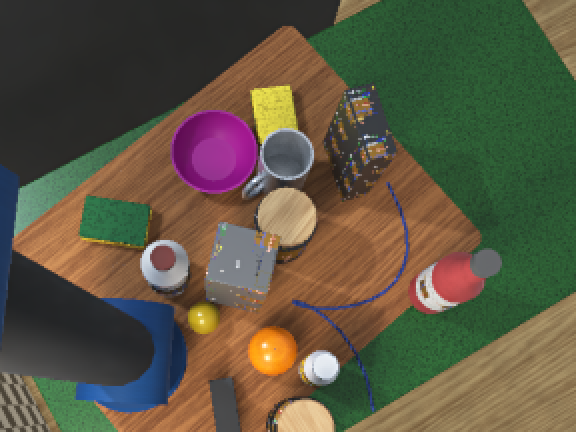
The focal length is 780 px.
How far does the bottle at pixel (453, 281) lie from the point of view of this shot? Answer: 91.7 centimetres from the camera.
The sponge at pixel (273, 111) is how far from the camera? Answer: The depth is 109.3 centimetres.
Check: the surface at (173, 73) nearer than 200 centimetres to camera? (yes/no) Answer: yes
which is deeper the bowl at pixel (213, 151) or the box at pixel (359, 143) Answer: The bowl.
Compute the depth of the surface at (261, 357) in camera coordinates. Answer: Approximately 98.3 centimetres.
